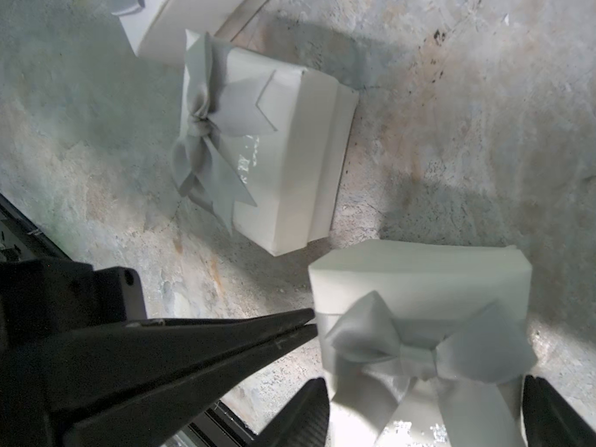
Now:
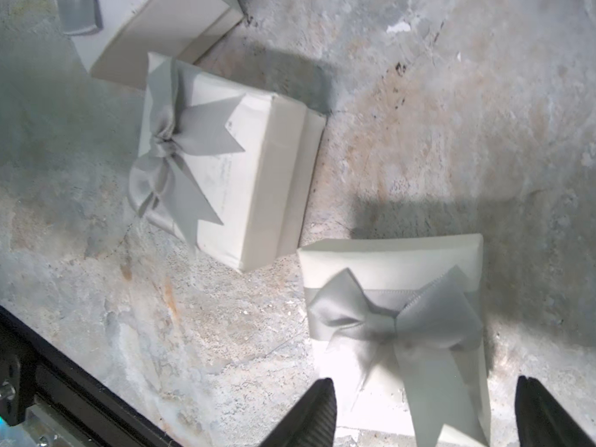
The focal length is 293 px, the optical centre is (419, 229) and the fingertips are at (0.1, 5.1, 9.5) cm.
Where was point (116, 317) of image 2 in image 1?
[171, 287]
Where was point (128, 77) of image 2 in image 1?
[170, 55]
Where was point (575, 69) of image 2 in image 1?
out of view
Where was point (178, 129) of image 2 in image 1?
[213, 108]
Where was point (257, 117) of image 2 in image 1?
[288, 94]
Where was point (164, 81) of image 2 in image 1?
[199, 59]
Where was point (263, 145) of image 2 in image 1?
[292, 125]
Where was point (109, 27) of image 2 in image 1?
[151, 4]
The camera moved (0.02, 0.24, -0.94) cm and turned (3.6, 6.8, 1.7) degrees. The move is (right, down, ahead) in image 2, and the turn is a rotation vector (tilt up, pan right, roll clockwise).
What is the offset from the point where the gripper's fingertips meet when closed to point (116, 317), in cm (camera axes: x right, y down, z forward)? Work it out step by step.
Same point in image 1: (171, 287)
Lens distortion: small
Without the rotation = (171, 287) rotated by (-3.6, -6.8, -1.7) degrees = (102, 324)
Shift in x = 102 - 116 = -14 px
Pixels from centre = 102 - 419 = -317 px
Depth = (focal length · move right - pixels from centre · move ahead) / shift = (293 · 0.02 - (-317) · (-0.94)) / (-14) = (5.86 - 297.98) / (-14) = -292.12 / (-14) = 20.9 cm
Right of the camera ≈ -21.7 cm
Down from the camera ≈ 5.9 cm
Offset = (right, down, depth) - fingertips = (-21.7, 5.9, 20.9) - (0.1, 5.1, 9.5) = (-21.8, 0.8, 11.4) cm
If I closed now, would that point be between the fingertips? no
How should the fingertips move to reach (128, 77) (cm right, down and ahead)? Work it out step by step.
Same point in image 1: (170, 55)
Lens distortion: small
Without the rotation = (170, 55) rotated by (-3.6, -6.8, -1.7) degrees = (109, 69)
Shift in x = 109 - 128 = -19 px
Pixels from centre = 109 - 419 = -310 px
Depth = (focal length · move right - pixels from centre · move ahead) / shift = (293 · 0.02 - (-310) · (-0.94)) / (-19) = (5.86 - 291.4) / (-19) = -285.54 / (-19) = 15.0 cm
Right of the camera ≈ -15.0 cm
Down from the camera ≈ -7.3 cm
Offset = (right, down, depth) - fingertips = (-15.0, -7.3, 15.0) - (0.1, 5.1, 9.5) = (-15.1, -12.4, 5.5) cm
If I closed now, would that point be between the fingertips? no
